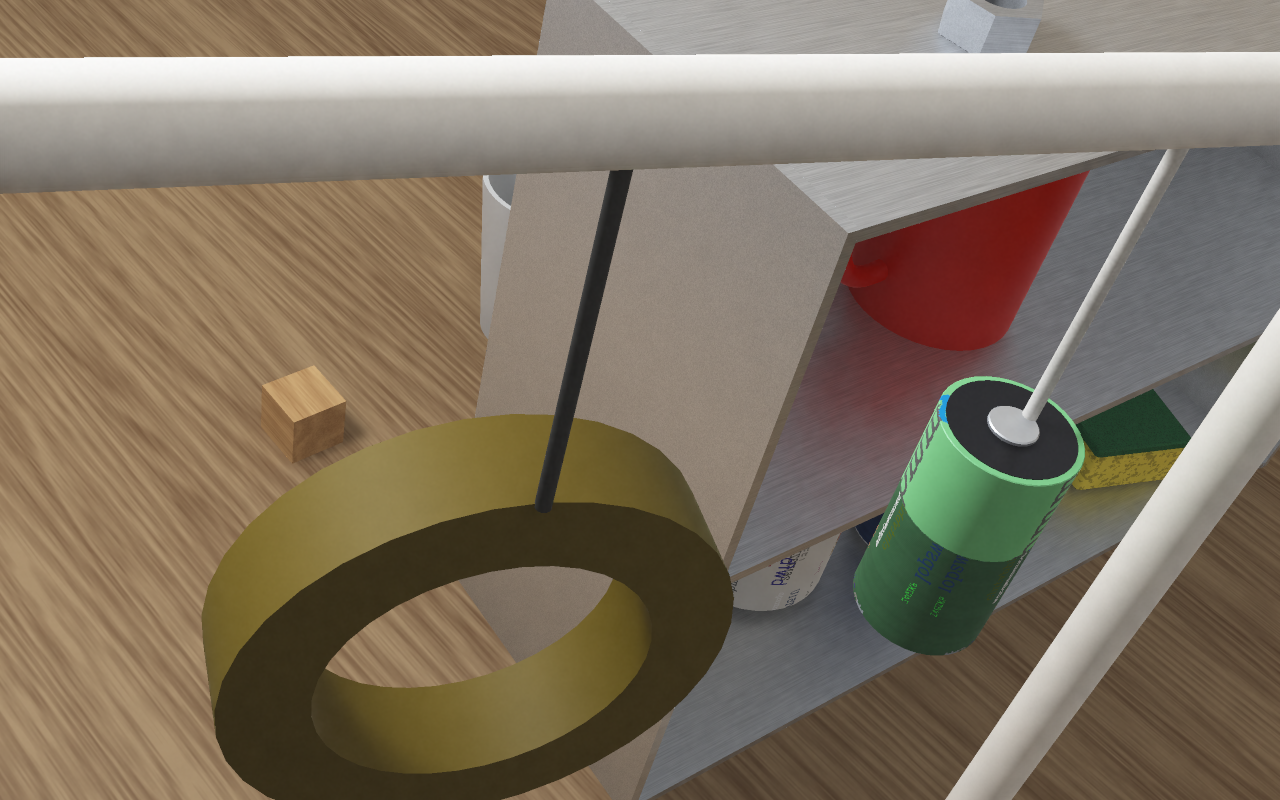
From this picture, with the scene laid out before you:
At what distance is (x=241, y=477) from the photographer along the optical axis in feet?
2.362

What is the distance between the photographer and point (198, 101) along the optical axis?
6.92 inches

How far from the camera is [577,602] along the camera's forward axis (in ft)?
1.976

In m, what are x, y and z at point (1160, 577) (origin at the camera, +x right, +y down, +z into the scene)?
(0.136, 0.047, 0.365)

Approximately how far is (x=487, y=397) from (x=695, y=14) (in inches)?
8.27

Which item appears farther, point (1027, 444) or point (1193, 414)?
point (1193, 414)

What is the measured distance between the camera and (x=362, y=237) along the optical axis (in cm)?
87.8

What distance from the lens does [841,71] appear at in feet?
0.696

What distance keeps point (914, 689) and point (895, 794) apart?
0.212ft

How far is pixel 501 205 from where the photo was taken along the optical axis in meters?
0.752

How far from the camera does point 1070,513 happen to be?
32.30 inches

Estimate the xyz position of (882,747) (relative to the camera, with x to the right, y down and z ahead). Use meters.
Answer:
(0.118, 0.170, 0.681)

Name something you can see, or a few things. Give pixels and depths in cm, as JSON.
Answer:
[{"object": "block", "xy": [303, 413], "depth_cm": 71.8}]

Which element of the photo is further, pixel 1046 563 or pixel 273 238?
pixel 273 238

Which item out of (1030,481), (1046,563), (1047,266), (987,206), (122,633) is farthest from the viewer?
(1046,563)

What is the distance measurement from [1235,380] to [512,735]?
19.2 cm

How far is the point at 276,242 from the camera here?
0.857 meters

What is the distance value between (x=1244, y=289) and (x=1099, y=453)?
13.2 centimetres
